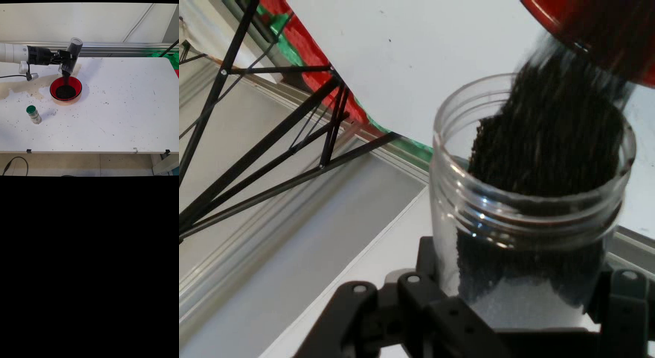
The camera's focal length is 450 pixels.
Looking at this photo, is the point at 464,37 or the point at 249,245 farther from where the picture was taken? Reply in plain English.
The more distant is the point at 249,245.

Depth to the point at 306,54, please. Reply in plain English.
0.987 metres.

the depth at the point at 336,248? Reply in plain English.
Depth: 0.937 metres.

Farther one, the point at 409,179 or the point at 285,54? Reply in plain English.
My answer is the point at 285,54.

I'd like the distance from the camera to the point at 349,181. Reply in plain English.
I'd estimate 1.079 metres.

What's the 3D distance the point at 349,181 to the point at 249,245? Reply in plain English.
Best guess: 0.263 metres.

